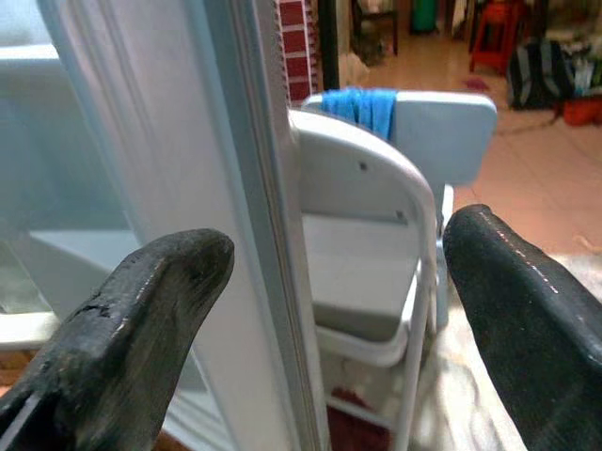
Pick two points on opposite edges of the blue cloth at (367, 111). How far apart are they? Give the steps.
True size ≈ 13.2 cm
Endpoints: (322, 105), (393, 115)
Apparent size = √((393 - 322)² + (115 - 105)²) = 72 px
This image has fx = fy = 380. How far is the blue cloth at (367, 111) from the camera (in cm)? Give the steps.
Depth = focal length · true size / apparent size = 380 · 13.2 / 72 = 69.7 cm
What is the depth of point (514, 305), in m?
0.071
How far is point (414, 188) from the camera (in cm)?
35.1
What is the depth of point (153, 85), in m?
0.212
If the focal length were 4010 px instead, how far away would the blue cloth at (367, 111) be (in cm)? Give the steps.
Depth = focal length · true size / apparent size = 4010 · 13.2 / 72 = 735.2 cm
